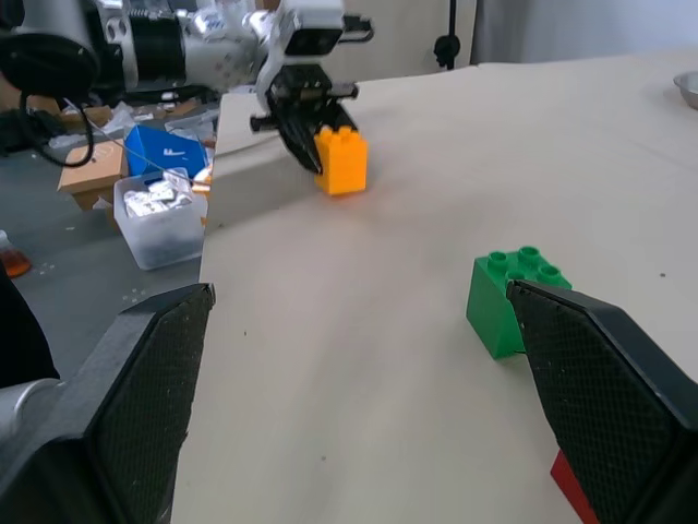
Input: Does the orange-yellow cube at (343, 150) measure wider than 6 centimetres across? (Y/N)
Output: N
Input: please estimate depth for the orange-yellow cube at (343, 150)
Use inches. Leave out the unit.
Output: 12.6
